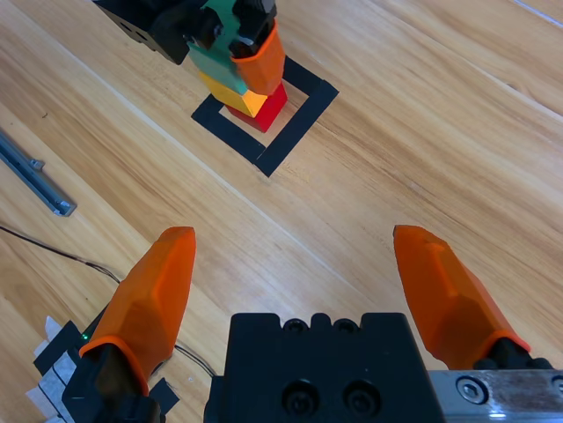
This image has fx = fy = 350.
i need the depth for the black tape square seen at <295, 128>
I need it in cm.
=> 31.9 cm
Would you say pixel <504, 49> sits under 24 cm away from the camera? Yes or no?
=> no
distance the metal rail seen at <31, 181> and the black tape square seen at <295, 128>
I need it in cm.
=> 26.9 cm
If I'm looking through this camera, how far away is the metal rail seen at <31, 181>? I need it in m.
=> 0.343 m
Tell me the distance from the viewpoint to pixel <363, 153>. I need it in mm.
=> 306 mm
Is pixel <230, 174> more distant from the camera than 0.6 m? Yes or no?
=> no
